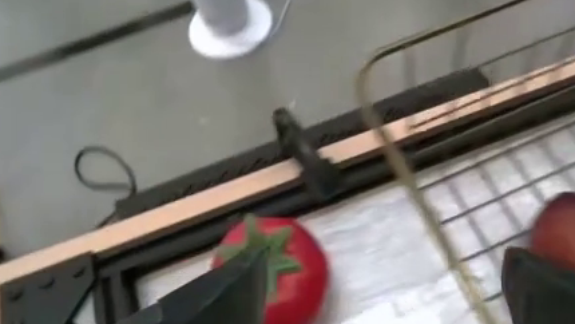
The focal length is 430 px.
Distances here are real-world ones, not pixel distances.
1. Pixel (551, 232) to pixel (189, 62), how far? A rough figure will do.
Roughly 1.5 meters.
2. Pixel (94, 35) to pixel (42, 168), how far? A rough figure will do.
Roughly 0.6 meters.
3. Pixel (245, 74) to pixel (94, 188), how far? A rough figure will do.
Roughly 0.6 meters.
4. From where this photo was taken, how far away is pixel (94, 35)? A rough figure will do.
Roughly 1.8 meters.
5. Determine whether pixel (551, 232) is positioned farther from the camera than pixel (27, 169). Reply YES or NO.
NO.
